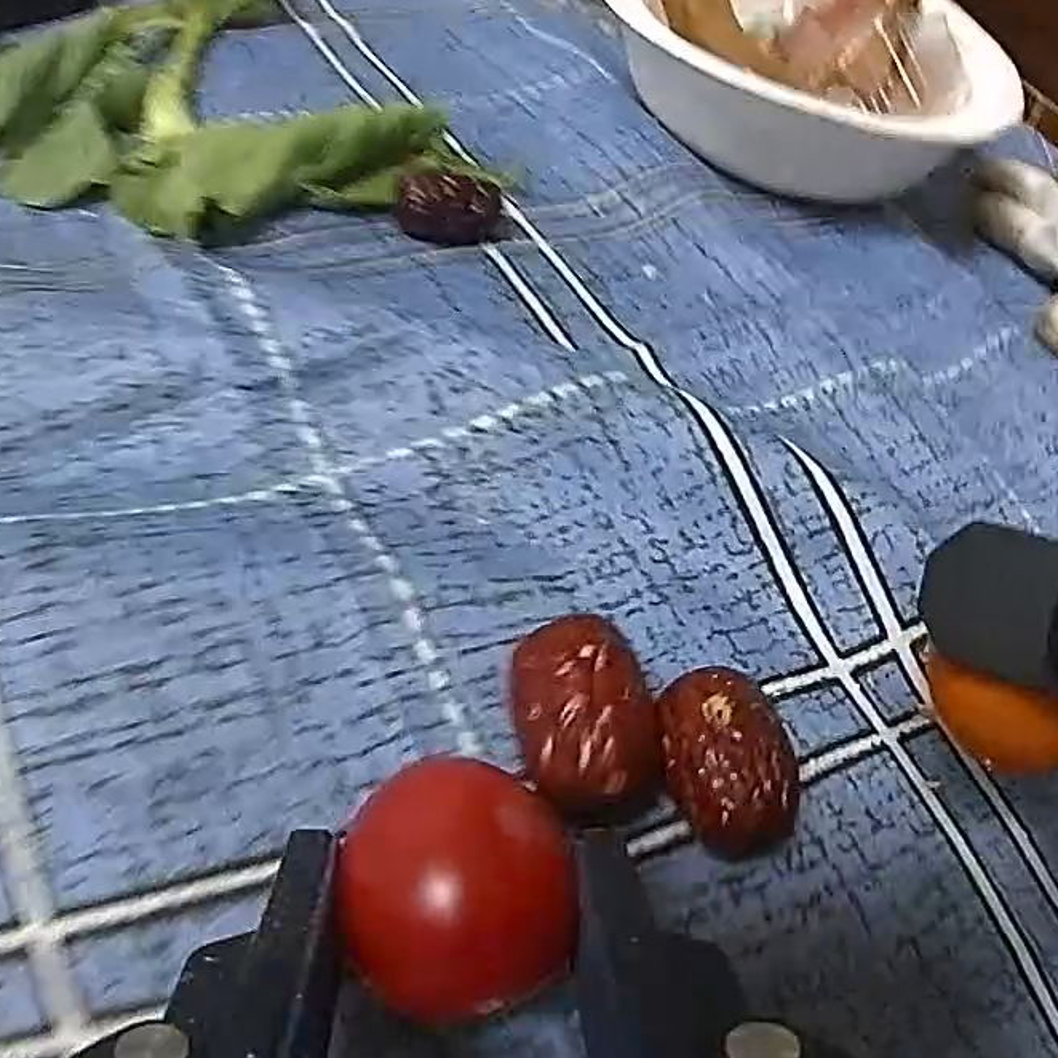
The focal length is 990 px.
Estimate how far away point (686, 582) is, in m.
0.178
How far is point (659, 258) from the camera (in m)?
0.242
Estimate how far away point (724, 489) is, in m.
0.180
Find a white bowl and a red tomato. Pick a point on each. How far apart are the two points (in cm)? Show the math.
White bowl: pixel (795, 143), depth ≈ 25.2 cm
Red tomato: pixel (457, 879), depth ≈ 10.8 cm
Difference in the image plane ≈ 19.2 cm
Depth difference = 25.2 - 10.8 = 14.4 cm
Total distance = √(difference in the image plane² + depth difference²) = √(19.2² + 14.4²) = 24.0 cm
